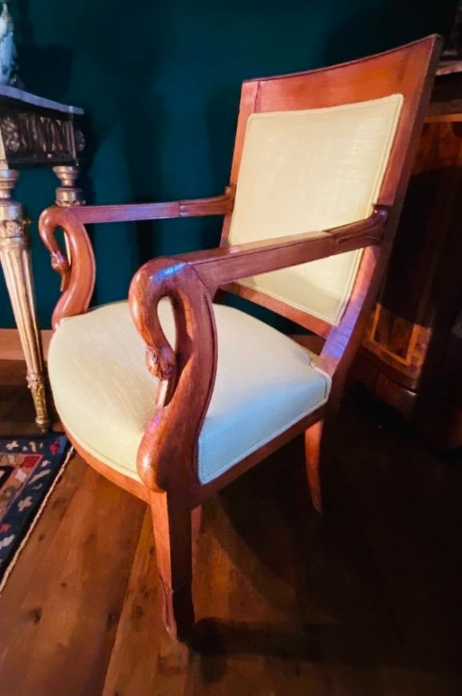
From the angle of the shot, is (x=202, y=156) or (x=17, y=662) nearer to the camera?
(x=17, y=662)

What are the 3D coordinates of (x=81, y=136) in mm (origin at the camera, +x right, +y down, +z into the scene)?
(-435, -618, 1285)

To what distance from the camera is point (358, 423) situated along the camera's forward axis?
1.37 meters

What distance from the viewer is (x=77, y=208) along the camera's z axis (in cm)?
91

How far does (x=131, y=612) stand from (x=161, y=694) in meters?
0.15

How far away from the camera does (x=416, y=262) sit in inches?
43.6

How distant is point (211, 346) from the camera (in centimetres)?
55

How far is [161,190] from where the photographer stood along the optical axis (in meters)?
1.44

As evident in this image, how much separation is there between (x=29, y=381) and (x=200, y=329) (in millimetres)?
866

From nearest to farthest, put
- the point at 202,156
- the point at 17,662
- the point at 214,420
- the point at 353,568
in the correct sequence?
the point at 214,420 → the point at 17,662 → the point at 353,568 → the point at 202,156

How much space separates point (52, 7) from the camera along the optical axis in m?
1.24

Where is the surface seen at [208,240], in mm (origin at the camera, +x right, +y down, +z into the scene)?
(-76, -367, 1506)

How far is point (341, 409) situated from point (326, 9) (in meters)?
1.15

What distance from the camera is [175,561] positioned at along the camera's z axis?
0.67 m

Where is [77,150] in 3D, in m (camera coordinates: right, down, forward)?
(-0.45, -0.58, 1.28)

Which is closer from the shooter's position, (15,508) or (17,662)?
(17,662)

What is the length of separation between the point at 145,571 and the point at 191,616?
6.7 inches

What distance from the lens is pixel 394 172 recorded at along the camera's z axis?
737 mm

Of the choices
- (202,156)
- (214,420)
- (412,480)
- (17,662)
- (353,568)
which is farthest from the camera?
(202,156)

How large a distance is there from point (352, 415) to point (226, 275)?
994 millimetres

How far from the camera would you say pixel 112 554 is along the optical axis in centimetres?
92

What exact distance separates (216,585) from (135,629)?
0.17 metres
